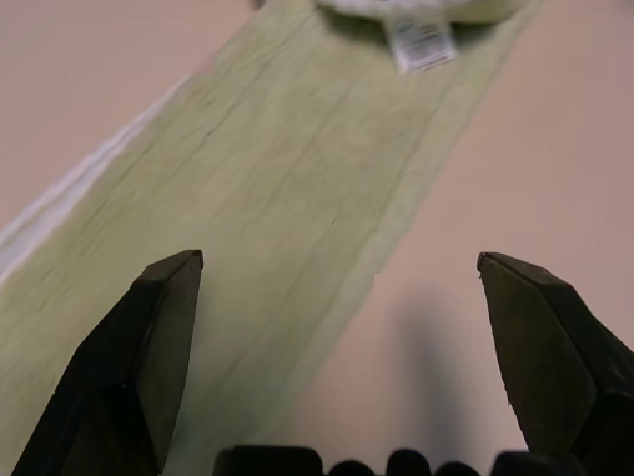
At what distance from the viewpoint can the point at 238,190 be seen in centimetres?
17.5

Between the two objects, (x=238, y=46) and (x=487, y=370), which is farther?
(x=238, y=46)

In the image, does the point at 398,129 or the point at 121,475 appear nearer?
the point at 121,475

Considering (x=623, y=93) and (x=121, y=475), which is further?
(x=623, y=93)

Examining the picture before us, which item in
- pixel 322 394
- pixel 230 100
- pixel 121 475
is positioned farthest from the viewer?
pixel 230 100

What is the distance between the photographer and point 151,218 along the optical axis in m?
0.169

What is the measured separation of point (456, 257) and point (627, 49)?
0.460 ft

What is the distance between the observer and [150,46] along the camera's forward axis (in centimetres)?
22.1

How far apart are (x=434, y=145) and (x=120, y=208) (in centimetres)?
11.8

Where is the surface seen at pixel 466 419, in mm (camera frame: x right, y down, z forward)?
(41, 50, 141)

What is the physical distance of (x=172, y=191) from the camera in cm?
17.4

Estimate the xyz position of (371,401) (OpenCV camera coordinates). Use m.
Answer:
(0.015, 0.046, 0.143)

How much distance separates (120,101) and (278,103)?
0.224 feet

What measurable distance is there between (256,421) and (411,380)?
0.046 meters

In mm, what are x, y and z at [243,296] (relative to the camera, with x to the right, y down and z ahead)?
(-23, 19, 156)

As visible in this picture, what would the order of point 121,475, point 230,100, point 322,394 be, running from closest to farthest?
point 121,475 → point 322,394 → point 230,100

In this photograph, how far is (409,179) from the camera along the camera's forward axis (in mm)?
180

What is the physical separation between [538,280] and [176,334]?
73mm

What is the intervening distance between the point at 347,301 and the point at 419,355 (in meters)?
0.027

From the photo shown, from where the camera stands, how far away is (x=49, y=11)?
0.777 feet

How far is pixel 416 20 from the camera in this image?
21.0 centimetres

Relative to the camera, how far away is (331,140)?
18.7 cm

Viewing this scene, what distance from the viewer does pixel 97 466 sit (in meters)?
0.073
